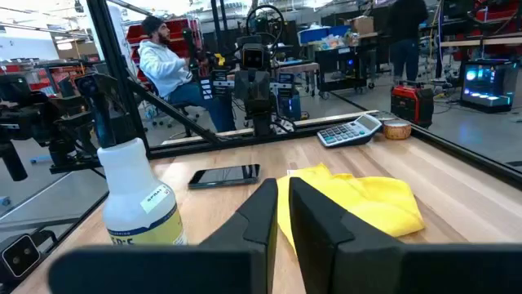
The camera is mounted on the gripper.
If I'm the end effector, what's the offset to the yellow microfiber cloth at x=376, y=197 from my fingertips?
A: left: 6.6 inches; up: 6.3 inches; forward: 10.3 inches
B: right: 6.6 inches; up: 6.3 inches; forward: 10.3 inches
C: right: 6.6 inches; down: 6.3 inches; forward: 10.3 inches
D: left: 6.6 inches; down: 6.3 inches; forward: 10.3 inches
C: right: 6.6 inches; down: 6.3 inches; forward: 10.3 inches
